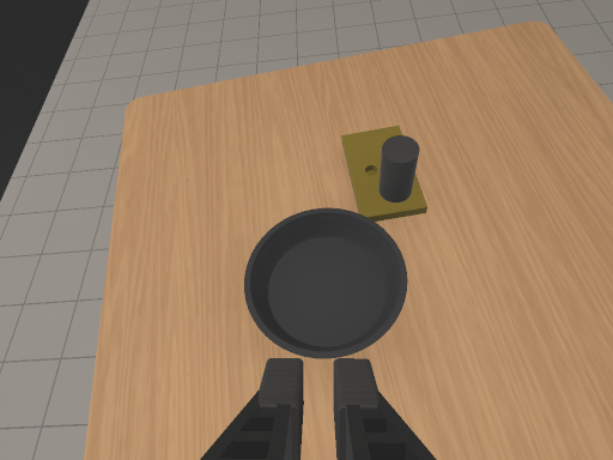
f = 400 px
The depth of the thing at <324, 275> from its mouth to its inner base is 1.9 centimetres.
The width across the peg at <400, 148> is 2.4 centimetres.
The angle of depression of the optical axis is 58 degrees.
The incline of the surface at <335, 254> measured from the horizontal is 0 degrees.
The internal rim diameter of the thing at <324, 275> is 9.4 centimetres.
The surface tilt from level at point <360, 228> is 68 degrees.
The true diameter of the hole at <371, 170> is 1.0 centimetres.
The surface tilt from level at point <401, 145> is 0 degrees.
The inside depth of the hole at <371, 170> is 0.6 centimetres.
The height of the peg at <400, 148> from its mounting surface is 4.4 centimetres.
